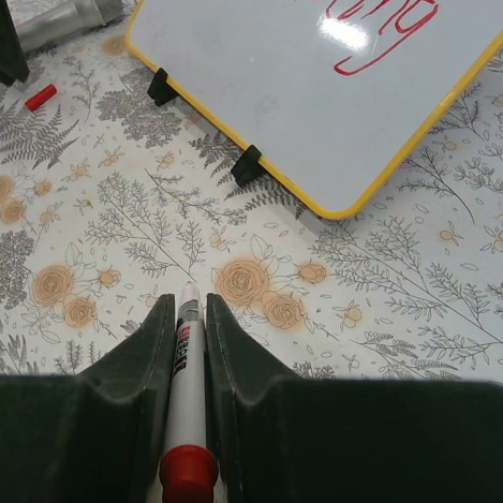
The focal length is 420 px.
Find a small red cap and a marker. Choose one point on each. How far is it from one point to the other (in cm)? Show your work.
Small red cap: at (35, 101), depth ≈ 49.7 cm
Marker: at (188, 464), depth ≈ 7.4 cm
Gap across the image ≈ 28.6 cm
Depth gap = 49.7 - 7.4 = 42.3 cm
Total distance = √(gap across the image² + depth gap²) = √(28.6² + 42.3²) = 51.1 cm
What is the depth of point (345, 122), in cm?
31.5
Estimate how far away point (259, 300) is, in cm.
33.3
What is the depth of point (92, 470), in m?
0.05
